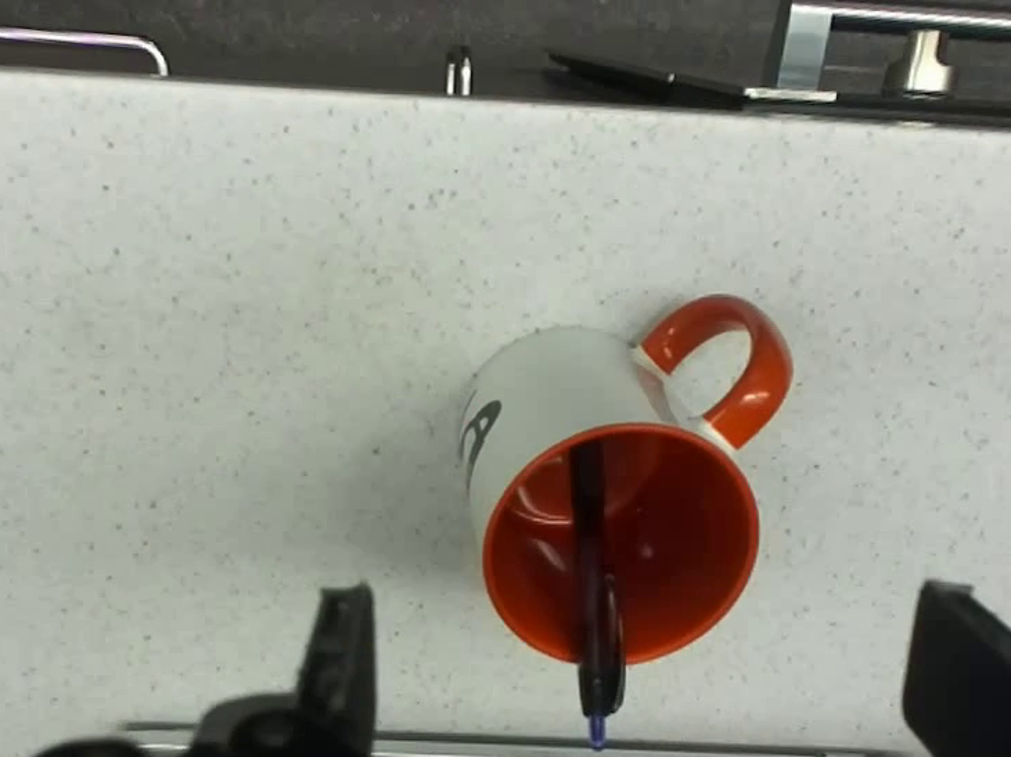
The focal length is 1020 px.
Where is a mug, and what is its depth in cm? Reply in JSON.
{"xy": [569, 389], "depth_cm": 31.6}
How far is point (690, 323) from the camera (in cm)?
35.1
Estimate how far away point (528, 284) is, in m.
0.363
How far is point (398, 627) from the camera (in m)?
0.421
